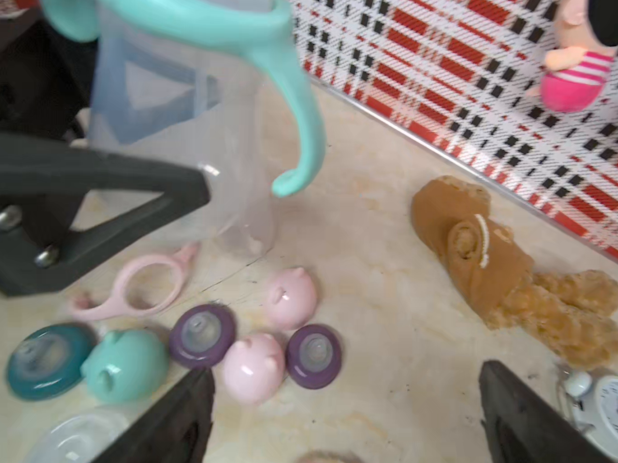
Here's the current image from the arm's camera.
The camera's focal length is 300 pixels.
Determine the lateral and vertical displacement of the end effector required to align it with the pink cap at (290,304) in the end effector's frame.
left: 6.4 centimetres; down: 15.6 centimetres

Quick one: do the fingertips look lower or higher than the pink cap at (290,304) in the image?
lower

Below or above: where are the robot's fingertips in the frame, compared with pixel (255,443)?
above

